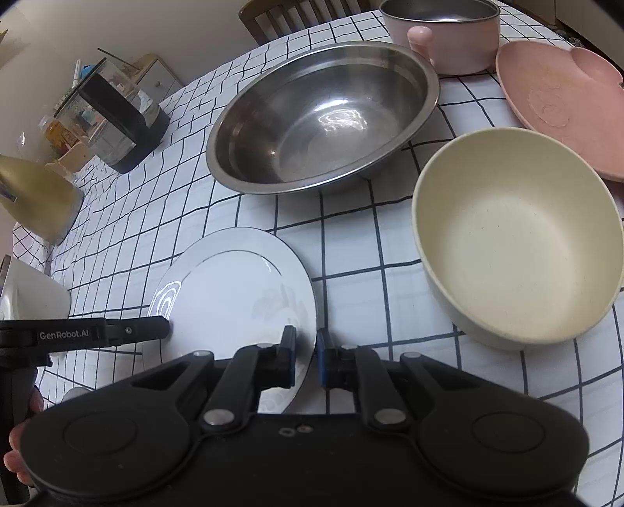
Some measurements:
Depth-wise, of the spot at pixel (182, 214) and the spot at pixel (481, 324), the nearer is the spot at pixel (481, 324).
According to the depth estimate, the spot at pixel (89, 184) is 500 millimetres from the camera.
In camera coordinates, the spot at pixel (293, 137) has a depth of 256 millimetres.
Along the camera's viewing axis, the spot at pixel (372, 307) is 168 millimetres out.
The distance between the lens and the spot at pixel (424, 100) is 156 millimetres.
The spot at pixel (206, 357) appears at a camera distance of 89 millimetres.
